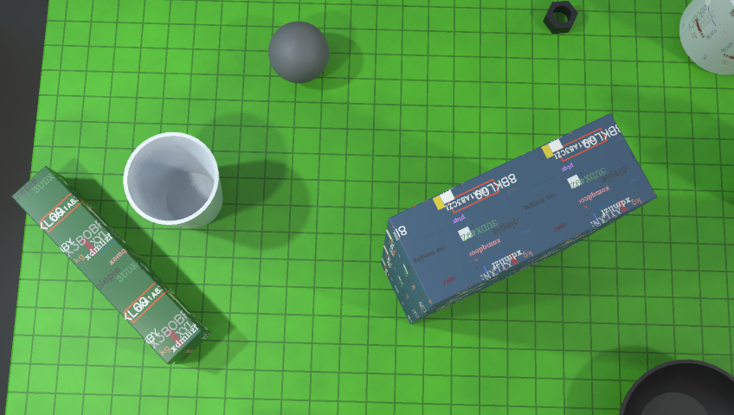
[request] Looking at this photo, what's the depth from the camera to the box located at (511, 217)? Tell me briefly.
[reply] I'd estimate 49.3 cm.
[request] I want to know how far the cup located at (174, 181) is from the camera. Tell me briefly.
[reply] Close to 73.0 cm.
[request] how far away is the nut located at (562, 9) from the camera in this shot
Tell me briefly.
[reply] I'd say 75.8 cm.
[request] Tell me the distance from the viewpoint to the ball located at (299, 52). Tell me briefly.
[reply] The depth is 70.2 cm.
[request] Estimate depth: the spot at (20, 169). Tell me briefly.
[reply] Close to 166.6 cm.
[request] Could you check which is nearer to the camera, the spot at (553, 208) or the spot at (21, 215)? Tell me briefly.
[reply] The spot at (553, 208) is closer.
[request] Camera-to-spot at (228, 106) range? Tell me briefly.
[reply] I'd say 74.7 cm.
